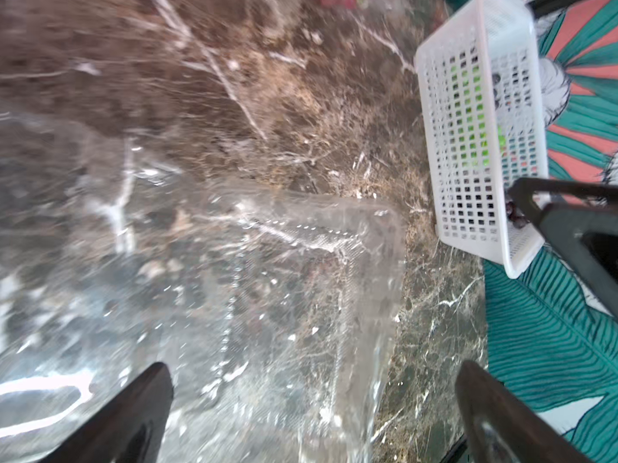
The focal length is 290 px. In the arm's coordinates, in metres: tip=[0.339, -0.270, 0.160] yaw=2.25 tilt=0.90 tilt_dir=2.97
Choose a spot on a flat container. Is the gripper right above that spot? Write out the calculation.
Flat container: pixel (262, 274)
Where the gripper would land: (168, 302)
Error right in the picture: about 0.075 m
Error up in the picture: about 0.012 m
Picture right, in the arm's axes = (cos(yaw), sin(yaw)) = (cos(2.25), sin(2.25)) = (-0.628, 0.778)
Picture up, in the arm's axes = (-sin(yaw), cos(yaw)) = (-0.778, -0.628)
Move = error right * picture right + error up * picture up = 0.075 * (-0.628, 0.778) + 0.012 * (-0.778, -0.628) = (-0.056, 0.051) m
New position = tip + move = (0.339, -0.270) + (-0.056, 0.051) = (0.283, -0.219) m
Length of the move = sqrt((-0.056)^2 + 0.051^2) = 0.076 m
Lined up (within 0.02 m)? 0.076 >= 0.02, so no
